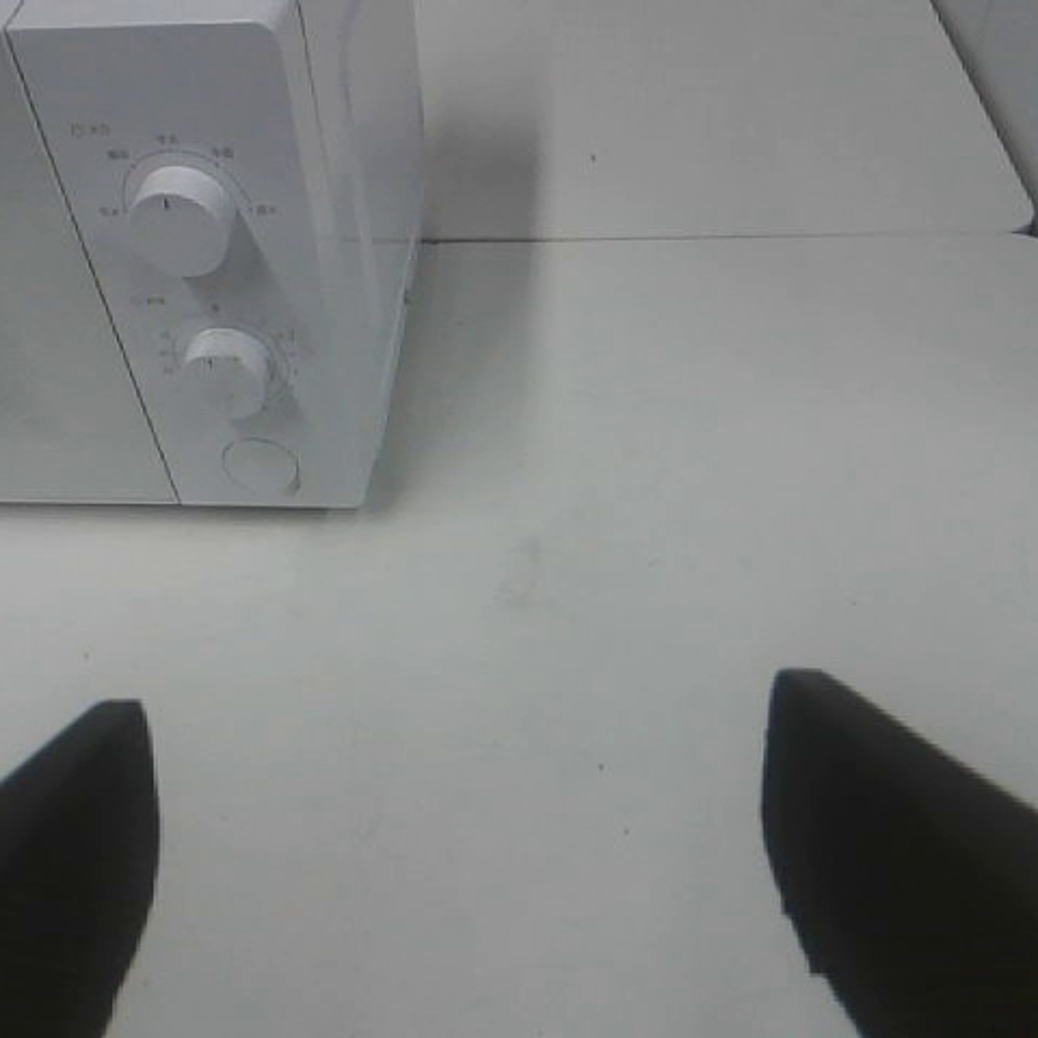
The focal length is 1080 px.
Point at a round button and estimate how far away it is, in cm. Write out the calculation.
Location: (184, 215)
Endpoints: (133, 195), (229, 244)
Apparent span = sqrt((229 - 133)**2 + (244 - 195)**2) = 108 px
Physical span ~ 3.7 cm
Distance from the camera = focal length * physical span / apparent span = 1080 * 3.7 / 108 = 37.0 cm
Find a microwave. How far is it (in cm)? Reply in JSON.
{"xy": [83, 249], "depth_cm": 42.4}
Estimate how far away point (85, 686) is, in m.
0.48
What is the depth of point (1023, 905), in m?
0.07
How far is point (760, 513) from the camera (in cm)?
52.7
